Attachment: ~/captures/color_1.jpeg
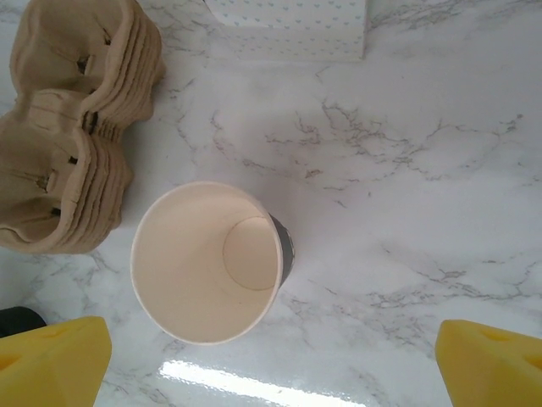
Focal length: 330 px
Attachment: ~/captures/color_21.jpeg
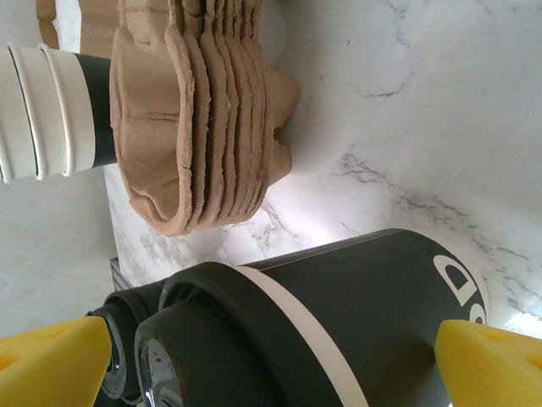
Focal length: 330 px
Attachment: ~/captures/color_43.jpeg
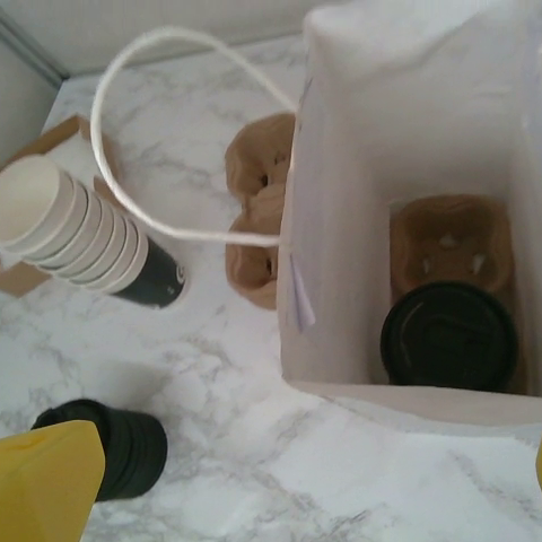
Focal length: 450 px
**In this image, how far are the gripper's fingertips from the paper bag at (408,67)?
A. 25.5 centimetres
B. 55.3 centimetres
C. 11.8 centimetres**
A

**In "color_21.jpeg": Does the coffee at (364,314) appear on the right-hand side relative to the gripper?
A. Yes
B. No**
A

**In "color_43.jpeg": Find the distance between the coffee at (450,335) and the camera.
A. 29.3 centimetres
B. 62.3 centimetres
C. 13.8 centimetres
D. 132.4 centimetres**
A

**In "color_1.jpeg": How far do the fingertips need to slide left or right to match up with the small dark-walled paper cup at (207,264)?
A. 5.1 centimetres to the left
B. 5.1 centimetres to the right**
A

